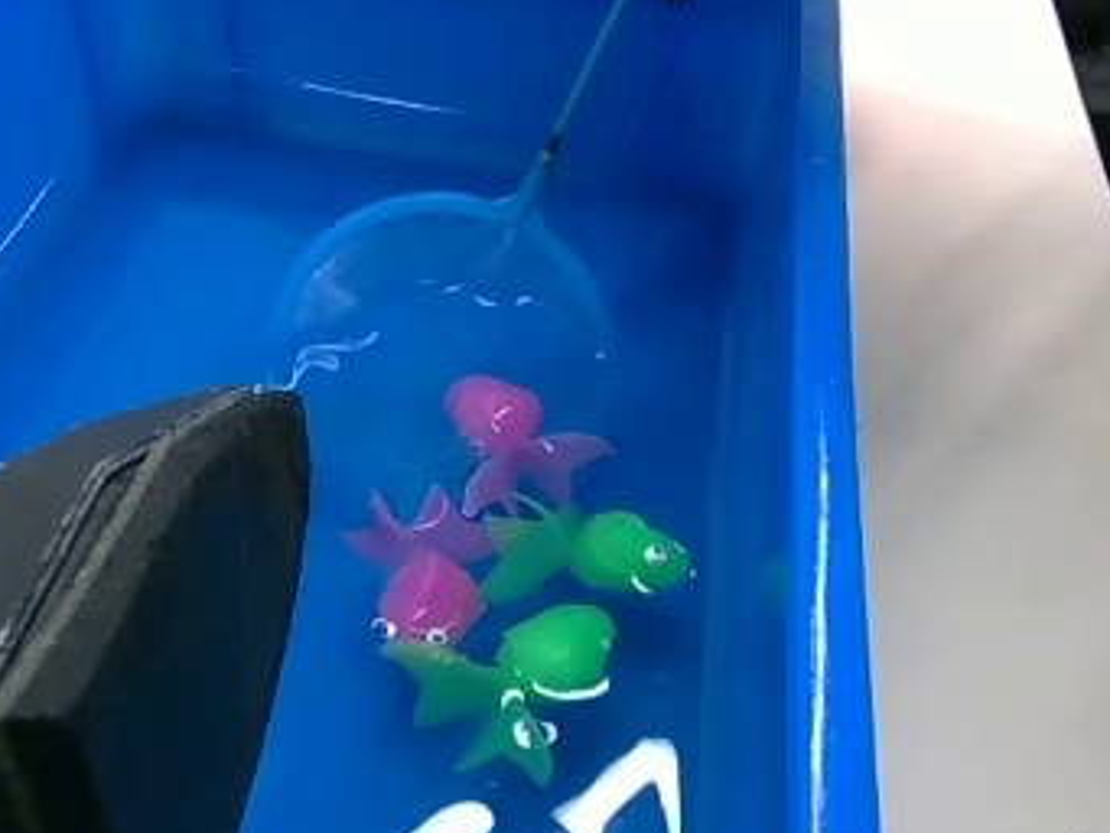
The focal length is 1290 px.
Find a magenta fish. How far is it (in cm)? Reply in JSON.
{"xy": [434, 600], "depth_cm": 23.6}
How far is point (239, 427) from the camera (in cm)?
8.1
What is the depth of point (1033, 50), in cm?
50.8
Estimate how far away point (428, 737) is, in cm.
22.7
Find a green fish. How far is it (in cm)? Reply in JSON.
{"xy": [558, 652], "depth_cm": 23.2}
